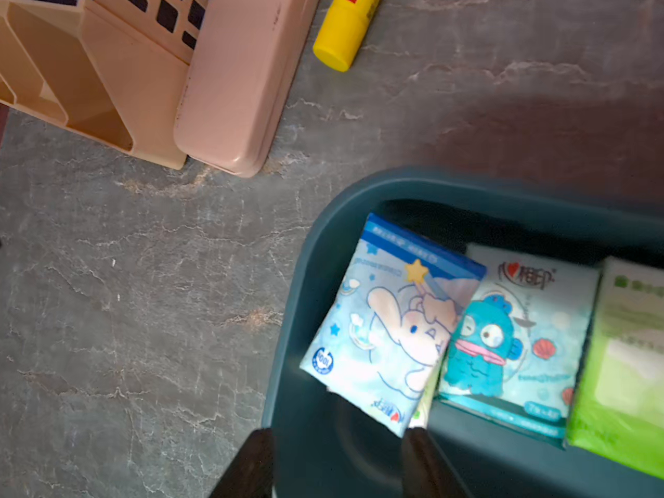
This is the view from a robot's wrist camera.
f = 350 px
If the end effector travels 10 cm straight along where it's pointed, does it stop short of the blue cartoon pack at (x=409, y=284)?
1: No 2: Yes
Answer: 1
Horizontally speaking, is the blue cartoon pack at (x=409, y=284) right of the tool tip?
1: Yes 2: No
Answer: 1
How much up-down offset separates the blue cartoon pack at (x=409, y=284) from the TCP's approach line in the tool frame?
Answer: 1.3 cm up
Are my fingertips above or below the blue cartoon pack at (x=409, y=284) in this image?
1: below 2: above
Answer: 1
